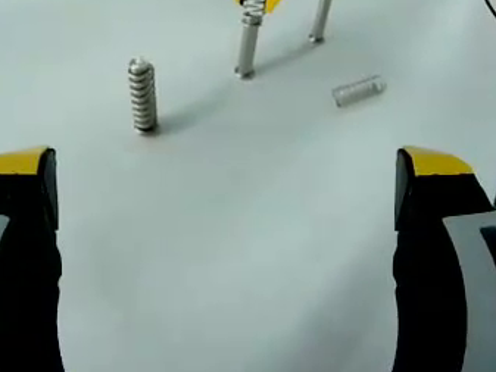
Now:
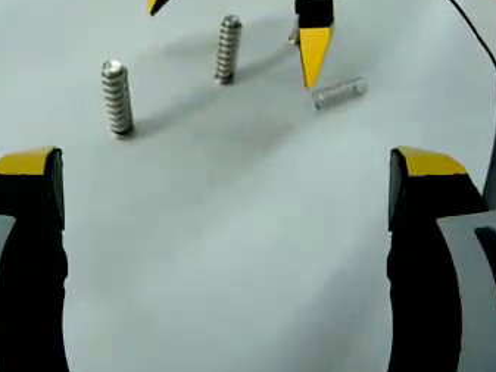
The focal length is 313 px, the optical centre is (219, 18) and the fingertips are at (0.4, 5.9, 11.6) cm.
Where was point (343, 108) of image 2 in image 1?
[363, 106]
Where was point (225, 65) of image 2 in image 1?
[247, 61]
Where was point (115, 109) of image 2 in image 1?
[140, 106]
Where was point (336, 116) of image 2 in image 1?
[355, 114]
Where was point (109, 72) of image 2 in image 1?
[136, 69]
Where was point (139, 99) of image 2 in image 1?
[163, 96]
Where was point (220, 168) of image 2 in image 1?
[239, 166]
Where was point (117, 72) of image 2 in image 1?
[143, 69]
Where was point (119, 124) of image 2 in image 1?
[144, 120]
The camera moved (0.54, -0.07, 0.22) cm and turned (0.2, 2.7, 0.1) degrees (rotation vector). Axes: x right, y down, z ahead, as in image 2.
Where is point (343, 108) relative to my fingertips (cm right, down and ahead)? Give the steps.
Match in image 1: (363, 106)
Lens distortion: too large to triangulate
Estimated depth ≈ 23.1 cm
Right of the camera ≈ 10.1 cm
Down from the camera ≈ 7.3 cm
Offset = (right, down, depth) - fingertips = (10.1, 7.3, 23.1) - (0.4, 5.9, 11.6) = (9.7, 1.4, 11.5) cm
If I closed now, would that point be between the fingertips? no
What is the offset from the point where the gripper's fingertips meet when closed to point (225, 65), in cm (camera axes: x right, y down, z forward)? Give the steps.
Match in image 1: (247, 61)
Lens distortion: small
Without the rotation = (247, 61) rotated by (-0.2, -2.7, -0.1) degrees = (232, 62)
Disparity in x = 232 - 225 = 7 px, too small to triangulate
Estimated depth ≈ 24.5 cm
Right of the camera = (x - centre x) * depth / focal length = (225 - 219) * 24.5 / 313 = 0.5 cm
Down from the camera = (y - centre y) * depth / focal length = (65 - 18) * 24.5 / 313 = 3.7 cm
Offset = (right, down, depth) - fingertips = (0.5, 3.7, 24.5) - (0.4, 5.9, 11.6) = (0.1, -2.2, 12.9) cm
If I closed now, would that point be between the fingertips? no
